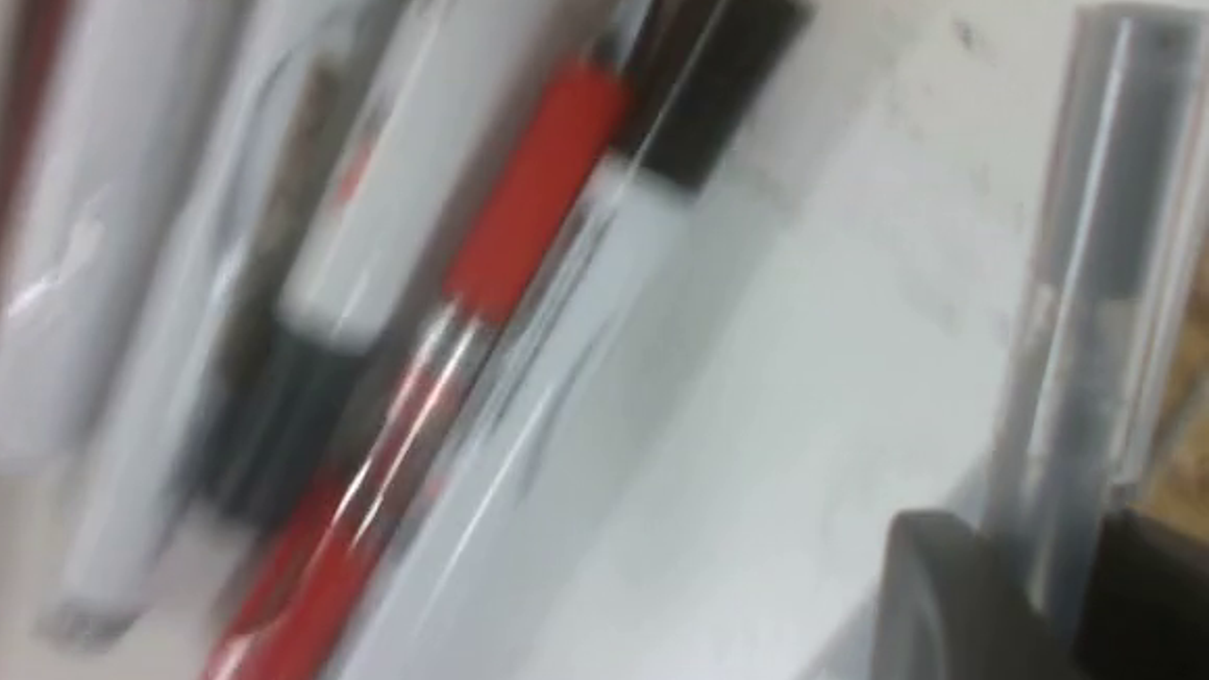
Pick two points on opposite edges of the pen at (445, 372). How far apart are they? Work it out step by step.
True size ≈ 1.0 cm
Edges: (413, 355), (472, 387)
Apparent size = √((472 − 413)² + (387 − 355)²) = 67 px
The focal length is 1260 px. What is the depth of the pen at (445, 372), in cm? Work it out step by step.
Depth = focal length × true size / apparent size = 1260 × 1.0 / 67 = 18.8 cm
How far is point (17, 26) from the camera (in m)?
0.190
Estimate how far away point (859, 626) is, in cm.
22.2
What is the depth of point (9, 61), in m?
0.191
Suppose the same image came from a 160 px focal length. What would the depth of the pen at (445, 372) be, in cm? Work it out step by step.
Depth = focal length × true size / apparent size = 160 × 1.0 / 67 = 2.4 cm
